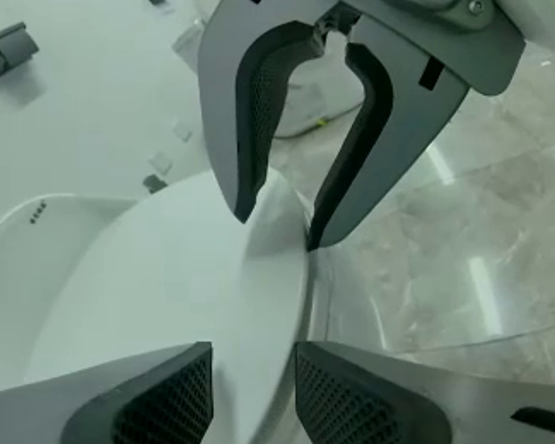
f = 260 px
> Determine whether the surface at (284,9) is located at a distance greater than 4 cm from the camera.
Yep.
> How far does the camera sit from the surface at (180,132)? Answer in a sentence.
From the viewpoint of this photo, the surface at (180,132) is 116.6 cm away.
> Quick sanity check: the surface at (74,135) more than 200 cm out from the camera?
Nope.
> Estimate depth: the surface at (352,0). Answer in a sentence.
From the viewpoint of this photo, the surface at (352,0) is 7.5 cm away.
> Which one is more in the foreground, the surface at (431,43) or the surface at (438,164)? Answer in a sentence.
Of the two, the surface at (431,43) and the surface at (438,164), the one nearest the camera is the surface at (431,43).
> The surface at (467,113) is how far from the camera? Answer in a sentence.
The surface at (467,113) sits 69.7 cm from the camera.
> Straight-line distance, the surface at (431,43) to the surface at (180,132)? Answer in a sentence.
The surface at (180,132) lies at a distance from the surface at (431,43) of about 127.0 cm.
